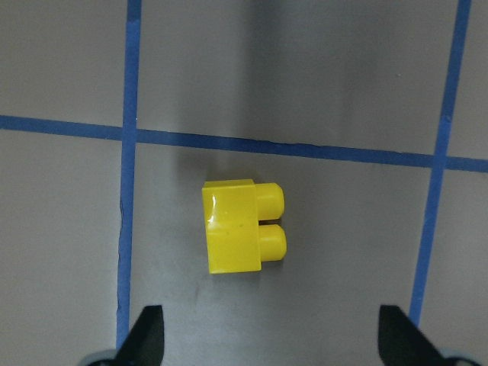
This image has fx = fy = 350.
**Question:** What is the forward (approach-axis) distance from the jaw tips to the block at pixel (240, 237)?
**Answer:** approximately 0.087 m

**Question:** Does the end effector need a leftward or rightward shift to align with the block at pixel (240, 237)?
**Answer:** left

